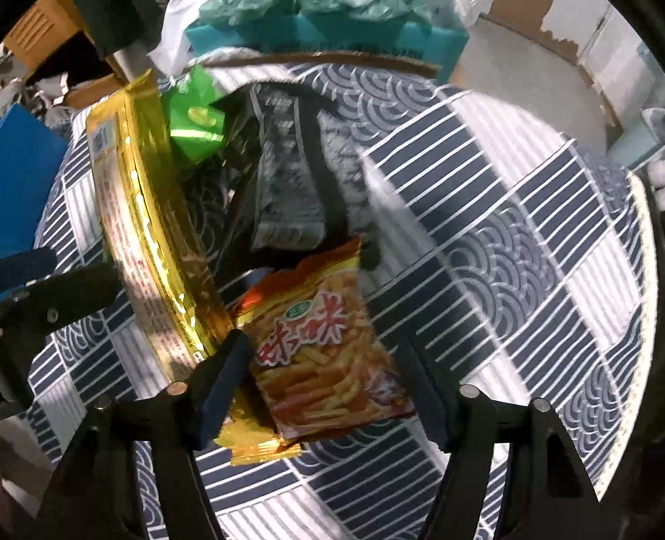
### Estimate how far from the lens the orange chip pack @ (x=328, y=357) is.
About 0.094m

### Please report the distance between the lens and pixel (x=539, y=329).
About 0.135m

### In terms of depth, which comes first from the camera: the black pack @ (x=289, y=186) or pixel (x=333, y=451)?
The black pack @ (x=289, y=186)

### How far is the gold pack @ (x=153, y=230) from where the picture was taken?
About 0.089m

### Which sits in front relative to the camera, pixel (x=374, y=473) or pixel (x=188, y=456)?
Pixel (x=188, y=456)

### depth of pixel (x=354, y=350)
About 0.100m

